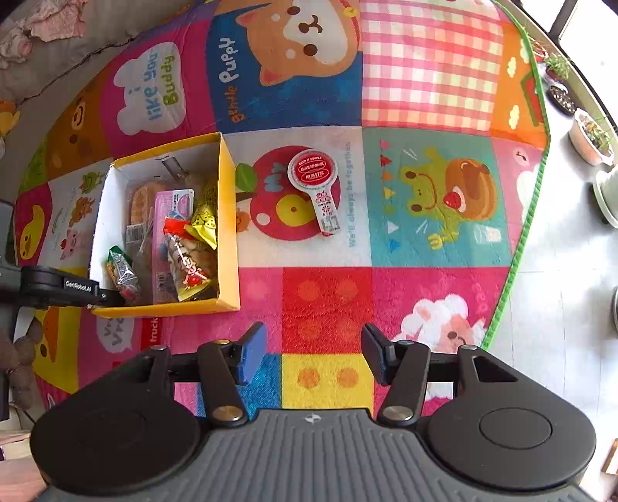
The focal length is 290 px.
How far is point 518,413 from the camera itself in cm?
4.5

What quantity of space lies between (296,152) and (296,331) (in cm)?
22.6

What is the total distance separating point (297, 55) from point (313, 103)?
6.9 cm

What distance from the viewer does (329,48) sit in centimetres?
28.8

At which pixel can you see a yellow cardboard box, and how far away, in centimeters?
(228, 216), 30.2 centimeters

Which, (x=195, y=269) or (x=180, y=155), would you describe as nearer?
(x=195, y=269)

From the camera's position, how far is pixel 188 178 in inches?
13.30

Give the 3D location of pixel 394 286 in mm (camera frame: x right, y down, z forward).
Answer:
(95, 39, 311)

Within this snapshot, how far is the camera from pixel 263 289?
318 millimetres

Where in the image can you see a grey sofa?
[50,58]

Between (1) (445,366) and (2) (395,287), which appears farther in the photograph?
(2) (395,287)

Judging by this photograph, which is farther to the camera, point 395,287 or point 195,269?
point 395,287

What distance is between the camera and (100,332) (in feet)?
1.008

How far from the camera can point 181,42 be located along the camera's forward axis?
0.292 m

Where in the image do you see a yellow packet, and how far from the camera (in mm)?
(205, 224), 260 mm

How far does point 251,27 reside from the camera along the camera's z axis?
27.9 cm

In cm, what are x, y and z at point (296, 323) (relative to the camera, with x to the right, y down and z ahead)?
(-1.4, 7.8, 30.5)

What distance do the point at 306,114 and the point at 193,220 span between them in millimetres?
207

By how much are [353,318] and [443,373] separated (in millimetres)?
222

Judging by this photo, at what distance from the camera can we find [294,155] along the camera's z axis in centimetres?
36.6
